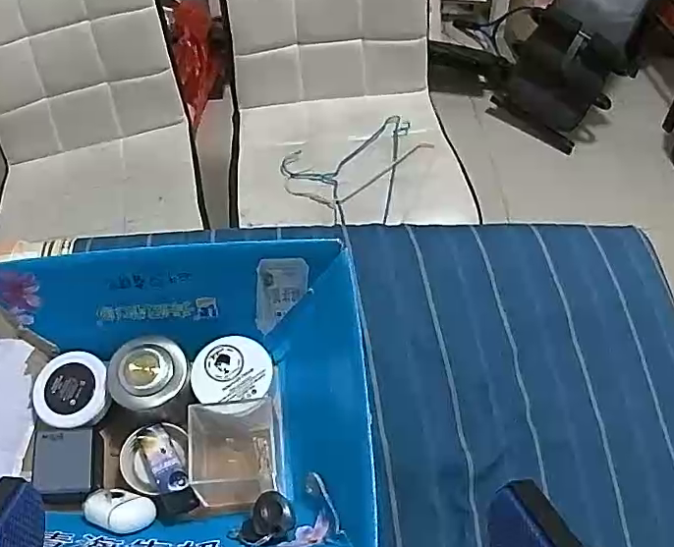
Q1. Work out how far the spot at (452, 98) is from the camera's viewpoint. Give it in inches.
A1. 75.6

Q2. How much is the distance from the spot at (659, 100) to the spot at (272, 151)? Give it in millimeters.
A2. 1666

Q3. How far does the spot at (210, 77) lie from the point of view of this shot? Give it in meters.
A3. 1.806

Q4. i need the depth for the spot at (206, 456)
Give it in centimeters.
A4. 46.3

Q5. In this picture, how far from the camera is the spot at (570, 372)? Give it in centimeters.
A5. 53.2

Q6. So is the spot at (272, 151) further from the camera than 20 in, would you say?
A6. yes

